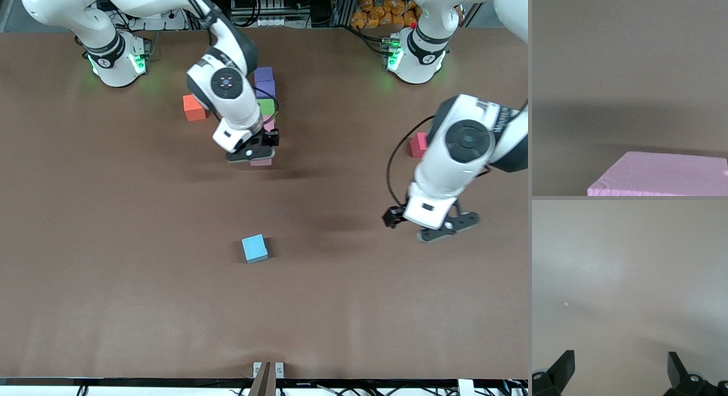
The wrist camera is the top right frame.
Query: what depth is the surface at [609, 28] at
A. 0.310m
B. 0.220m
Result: B.
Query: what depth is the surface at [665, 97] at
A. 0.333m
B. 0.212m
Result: B.
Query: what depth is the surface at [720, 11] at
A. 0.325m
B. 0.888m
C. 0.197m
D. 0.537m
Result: C.
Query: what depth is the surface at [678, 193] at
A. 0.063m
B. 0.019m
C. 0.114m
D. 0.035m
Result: C.
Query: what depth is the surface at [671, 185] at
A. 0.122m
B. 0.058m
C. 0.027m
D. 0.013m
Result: A.
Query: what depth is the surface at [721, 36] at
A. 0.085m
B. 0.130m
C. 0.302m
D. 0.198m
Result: D.
